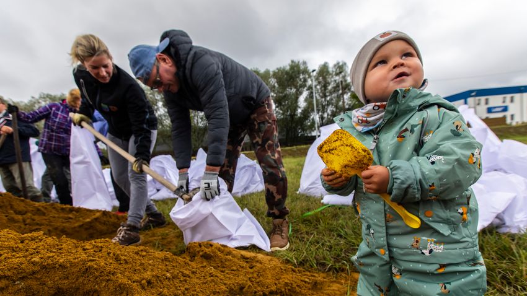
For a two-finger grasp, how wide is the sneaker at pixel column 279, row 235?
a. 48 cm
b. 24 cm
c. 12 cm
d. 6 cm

c

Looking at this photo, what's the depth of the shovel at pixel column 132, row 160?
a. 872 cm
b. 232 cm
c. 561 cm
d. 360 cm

b

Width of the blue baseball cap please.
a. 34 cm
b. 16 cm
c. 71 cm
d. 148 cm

b

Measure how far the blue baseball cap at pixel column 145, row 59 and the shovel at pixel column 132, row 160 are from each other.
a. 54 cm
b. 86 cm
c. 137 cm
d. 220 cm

b

